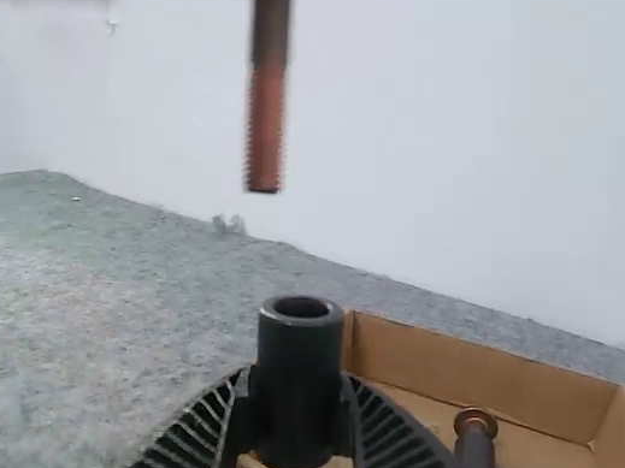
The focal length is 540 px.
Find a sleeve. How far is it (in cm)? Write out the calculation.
Pixel: (298, 374)
Edge pixels: (251, 383), (341, 382)
Span in pixels = sqrt((341 - 251)**2 + (383 - 382)**2) = 90 px
Physical span ~ 2.0 cm
Distance = focal length * physical span / span in pixels = 540 * 2.0 / 90 = 12.0 cm
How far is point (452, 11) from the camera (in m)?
0.371
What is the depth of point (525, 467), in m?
0.254
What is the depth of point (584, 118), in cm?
35.3
